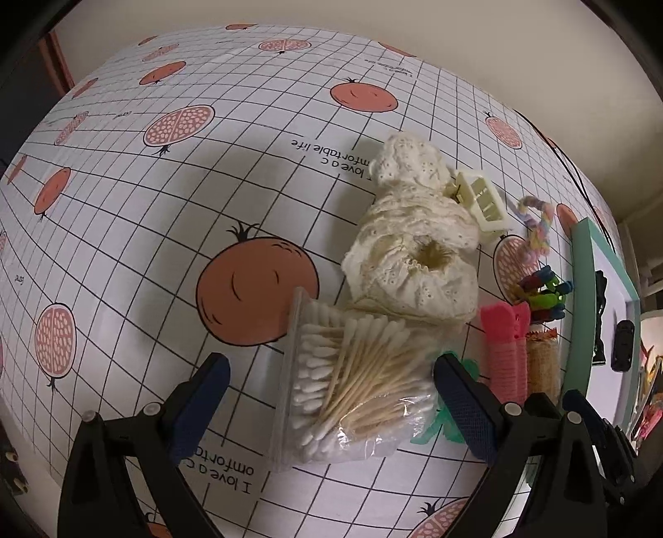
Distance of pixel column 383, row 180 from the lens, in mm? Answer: Estimated at 123 millimetres.
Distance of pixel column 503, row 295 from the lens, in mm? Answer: Estimated at 156 millimetres.
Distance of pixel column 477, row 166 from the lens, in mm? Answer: Estimated at 193 millimetres.
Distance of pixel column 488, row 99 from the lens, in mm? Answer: Estimated at 254 millimetres.
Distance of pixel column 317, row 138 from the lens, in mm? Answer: Estimated at 172 millimetres.
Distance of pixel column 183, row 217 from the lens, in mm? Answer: Estimated at 141 millimetres.
